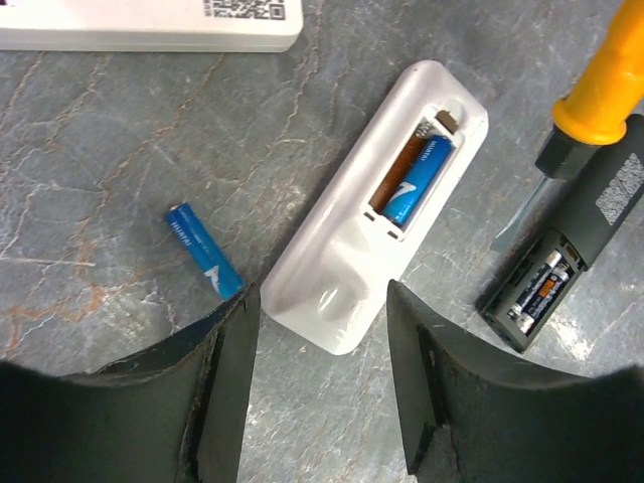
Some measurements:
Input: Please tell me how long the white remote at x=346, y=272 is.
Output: 129mm
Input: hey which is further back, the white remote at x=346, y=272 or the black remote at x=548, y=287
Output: The black remote
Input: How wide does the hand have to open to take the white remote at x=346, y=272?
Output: 49mm
